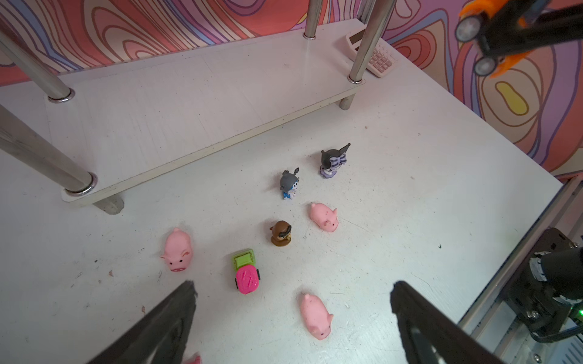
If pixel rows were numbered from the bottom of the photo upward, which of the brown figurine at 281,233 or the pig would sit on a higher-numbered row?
the brown figurine
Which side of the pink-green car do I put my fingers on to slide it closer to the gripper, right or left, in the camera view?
left
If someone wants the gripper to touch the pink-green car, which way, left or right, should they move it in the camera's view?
left
